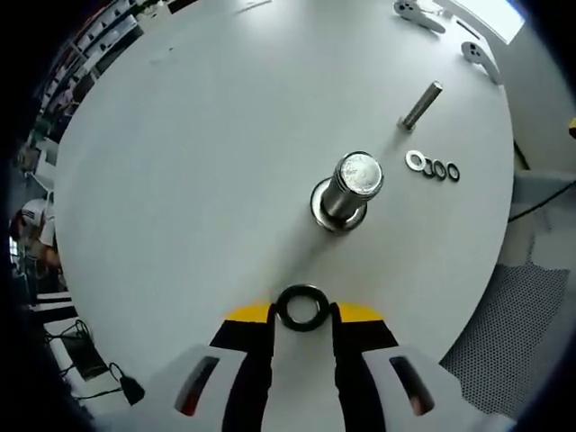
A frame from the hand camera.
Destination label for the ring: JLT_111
Please report the distance between the lens and the thinner bolt seen at (x=421, y=104). Use metres. -> Depth: 0.107 m.
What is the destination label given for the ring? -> The ring's destination label is JLT_111.
Give me the depth of the spot at pixel (x=268, y=270). Use metres. -> The depth is 0.130 m.
camera to the thick steel stud seen at (x=348, y=186) distance pls
Use metres. -> About 0.071 m from the camera.
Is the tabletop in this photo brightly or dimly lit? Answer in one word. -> Brightly
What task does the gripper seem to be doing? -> Placing a ring onto a bolt
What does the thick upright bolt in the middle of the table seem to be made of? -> Shiny metal, likely steel
